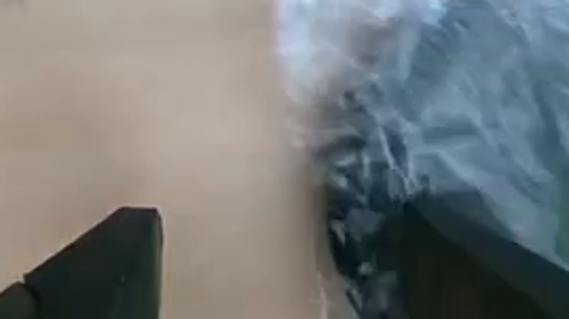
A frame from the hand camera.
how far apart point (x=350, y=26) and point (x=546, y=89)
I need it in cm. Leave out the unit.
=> 3.9
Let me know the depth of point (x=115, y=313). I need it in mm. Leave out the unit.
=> 76
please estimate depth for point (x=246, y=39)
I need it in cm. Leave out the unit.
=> 11.3
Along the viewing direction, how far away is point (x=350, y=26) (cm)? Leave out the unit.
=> 11.9
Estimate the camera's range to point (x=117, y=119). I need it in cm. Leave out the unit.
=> 10.6
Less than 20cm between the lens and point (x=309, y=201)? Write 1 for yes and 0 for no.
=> 1
